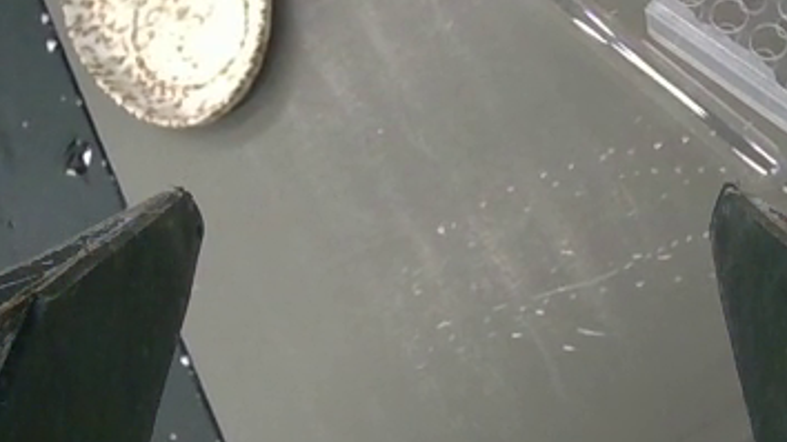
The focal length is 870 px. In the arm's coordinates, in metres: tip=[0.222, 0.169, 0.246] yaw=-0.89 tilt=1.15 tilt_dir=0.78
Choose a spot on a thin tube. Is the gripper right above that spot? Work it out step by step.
Thin tube: at (734, 132)
Where the gripper would land: (576, 289)
Error right in the picture ≈ 0.070 m
Error up in the picture ≈ 0.066 m
Picture right, in the arm's axes = (cos(yaw), sin(yaw)) = (cos(-0.89), sin(-0.89)) = (0.629, -0.777)
Picture up, in the arm's axes = (-sin(yaw), cos(yaw)) = (0.777, 0.629)
Move = error right · picture right + error up · picture up = 0.070 · (0.629, -0.777) + 0.066 · (0.777, 0.629) = (0.095, -0.013) m
New position = tip + move = (0.222, 0.169) + (0.095, -0.013) = (0.317, 0.156) m
Distance to move = √(0.095² + (-0.013)²) = 0.096 m
Lined up (within 0.02 m)? 0.096 ≥ 0.02, so no
